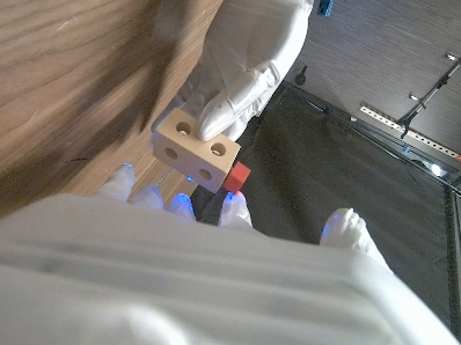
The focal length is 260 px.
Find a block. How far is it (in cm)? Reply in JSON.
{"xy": [199, 158], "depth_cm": 19.5}
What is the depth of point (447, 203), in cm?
97.3
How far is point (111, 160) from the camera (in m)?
0.286
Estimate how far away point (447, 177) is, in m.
2.017
